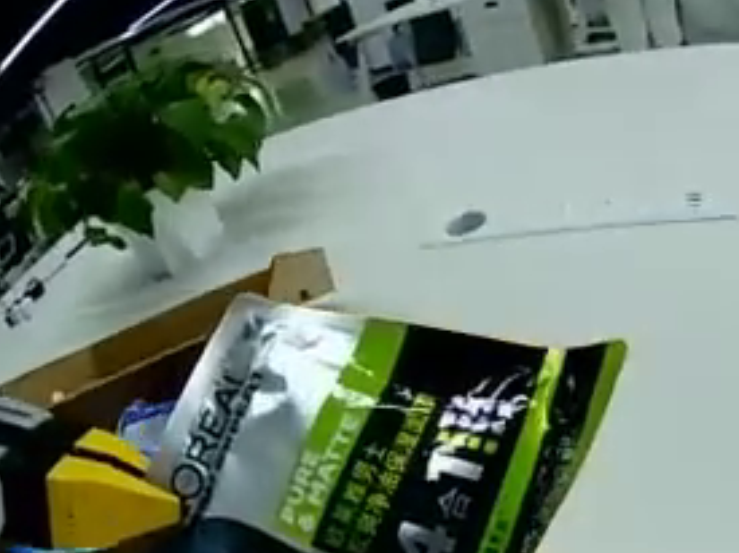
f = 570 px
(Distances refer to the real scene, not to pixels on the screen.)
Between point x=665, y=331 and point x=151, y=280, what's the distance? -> About 73.5 cm
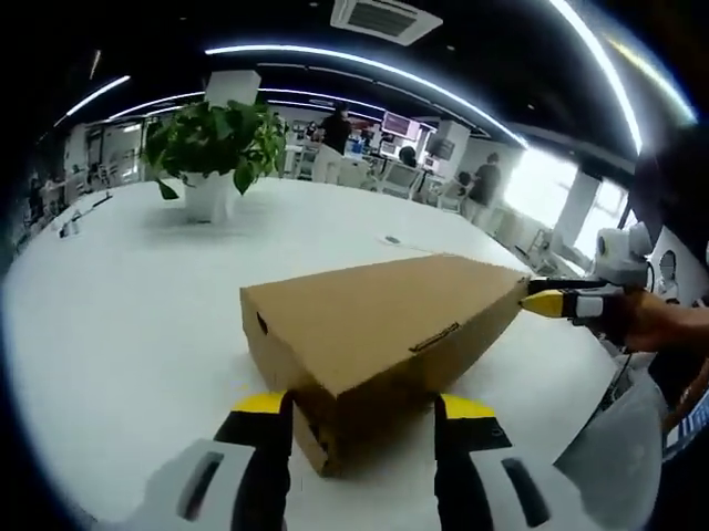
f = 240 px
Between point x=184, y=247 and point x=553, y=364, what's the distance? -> About 77.9 cm
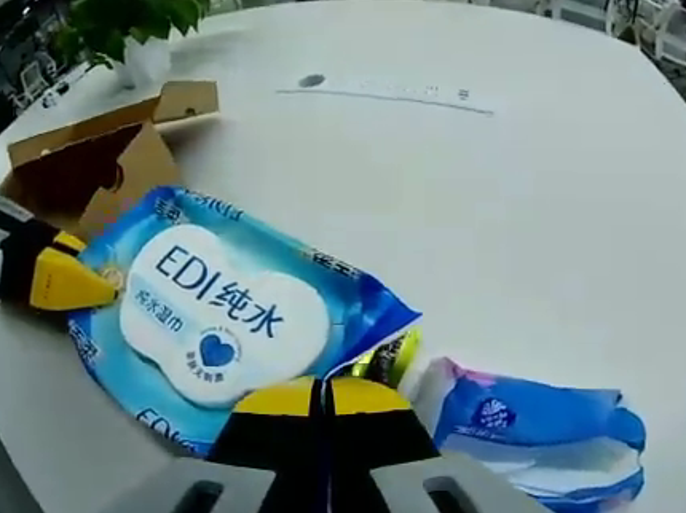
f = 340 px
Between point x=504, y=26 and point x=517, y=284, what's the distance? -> About 64.1 cm
